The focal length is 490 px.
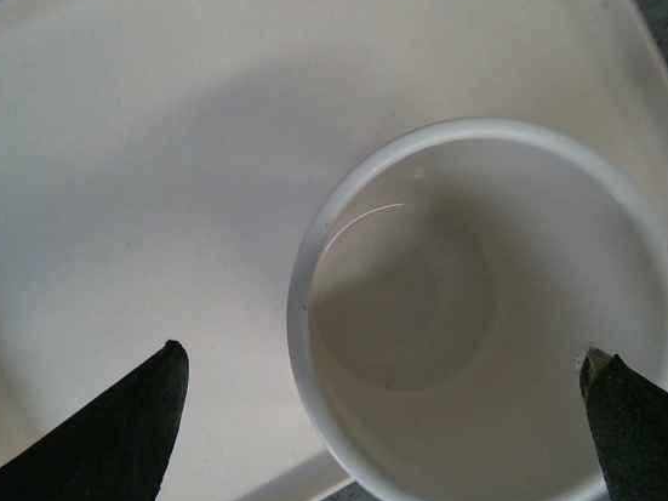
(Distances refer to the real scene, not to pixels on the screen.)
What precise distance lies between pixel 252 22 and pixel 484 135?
12.7 centimetres

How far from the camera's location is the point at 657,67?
207 mm

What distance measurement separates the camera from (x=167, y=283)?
189 millimetres

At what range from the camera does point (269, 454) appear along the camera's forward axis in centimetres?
18.7

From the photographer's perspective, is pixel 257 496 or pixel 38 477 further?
pixel 257 496

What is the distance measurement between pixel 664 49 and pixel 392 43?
0.12 metres

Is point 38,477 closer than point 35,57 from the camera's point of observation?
Yes

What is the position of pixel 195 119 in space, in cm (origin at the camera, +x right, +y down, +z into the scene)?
(-5.5, -5.2, 19.3)

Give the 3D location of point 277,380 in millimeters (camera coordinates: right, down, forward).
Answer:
(-22, 51, 188)

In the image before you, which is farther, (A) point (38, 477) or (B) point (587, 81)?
(B) point (587, 81)

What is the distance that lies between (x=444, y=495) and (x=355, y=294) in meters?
0.09

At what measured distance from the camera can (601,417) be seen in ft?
0.30

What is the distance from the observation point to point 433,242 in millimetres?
192

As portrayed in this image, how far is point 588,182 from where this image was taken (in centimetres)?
11.8

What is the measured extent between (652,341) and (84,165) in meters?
0.20

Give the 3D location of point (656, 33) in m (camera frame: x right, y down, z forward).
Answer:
(0.140, -0.094, 0.208)

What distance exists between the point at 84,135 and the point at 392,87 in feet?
0.41

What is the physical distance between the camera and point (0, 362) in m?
0.18

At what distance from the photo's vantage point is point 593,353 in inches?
3.80

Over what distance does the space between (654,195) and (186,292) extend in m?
0.20

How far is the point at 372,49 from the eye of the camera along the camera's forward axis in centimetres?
19.8
